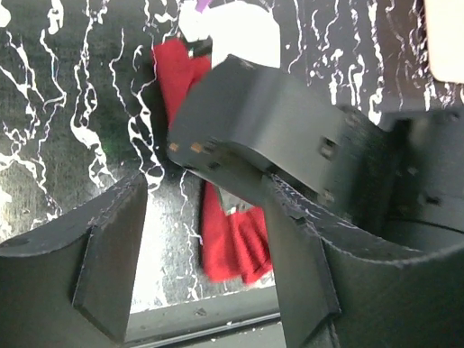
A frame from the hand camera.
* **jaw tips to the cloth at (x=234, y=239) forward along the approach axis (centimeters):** 7.6
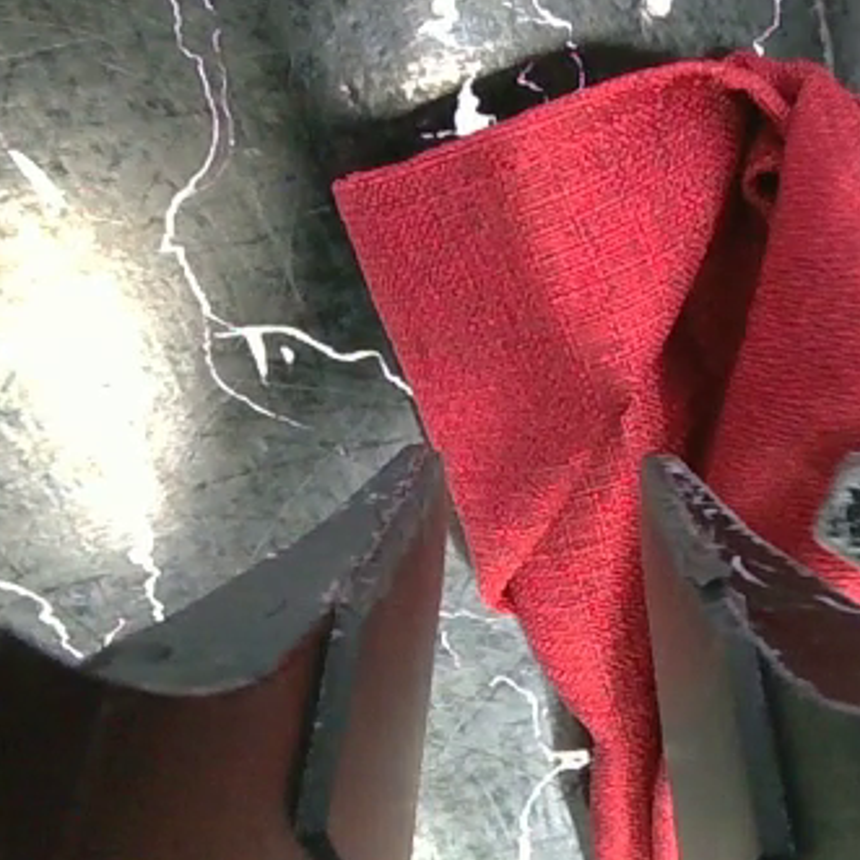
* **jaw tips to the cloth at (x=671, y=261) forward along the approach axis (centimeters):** 2.6
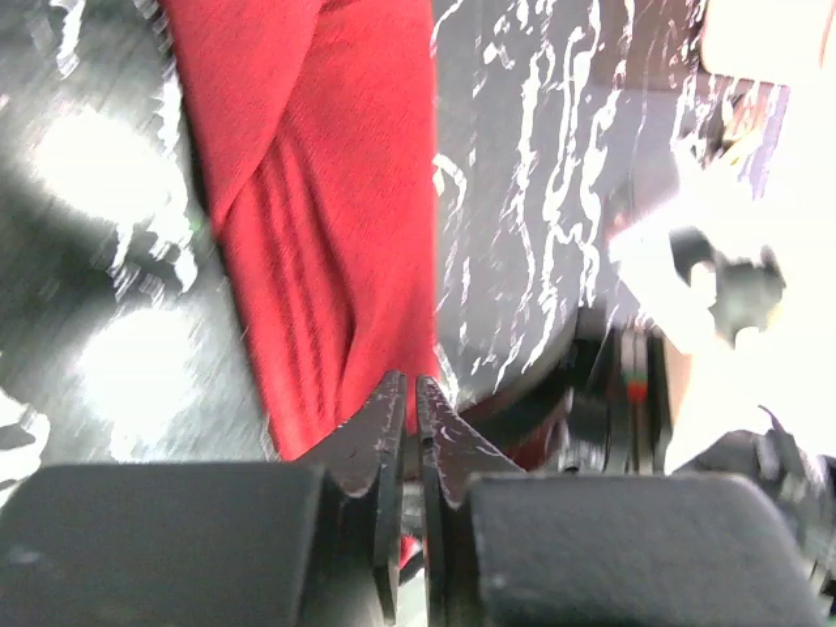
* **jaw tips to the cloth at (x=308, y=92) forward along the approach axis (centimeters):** 8.8
